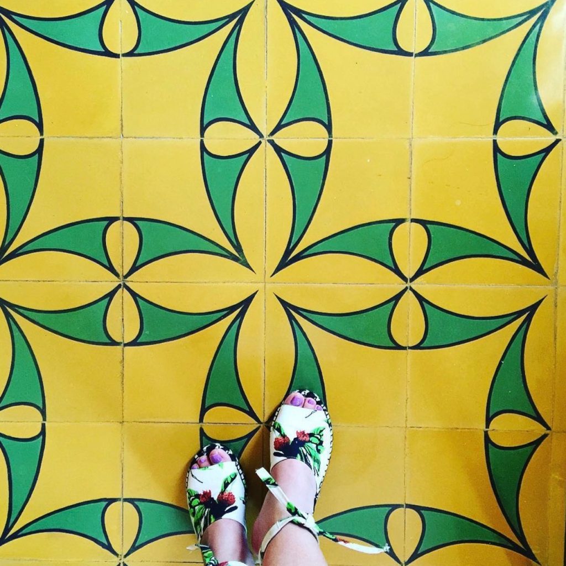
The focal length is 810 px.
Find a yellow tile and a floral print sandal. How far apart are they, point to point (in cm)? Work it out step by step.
Yellow tile: at (484, 213), depth ≈ 110.4 cm
Floral print sandal: at (310, 451), depth ≈ 110.8 cm
Offset across the image ≈ 40.3 cm
Depth offset = 110.8 - 110.4 = 0.4 cm
Total distance = sqrt(offset across the image^2 + depth offset^2) = sqrt(40.3^2 + 0.4^2) = 40.3 cm
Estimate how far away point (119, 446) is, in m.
1.128
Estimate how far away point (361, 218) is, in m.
1.108
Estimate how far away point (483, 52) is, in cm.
109.0
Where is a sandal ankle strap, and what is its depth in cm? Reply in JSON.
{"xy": [303, 520], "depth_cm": 106.3}
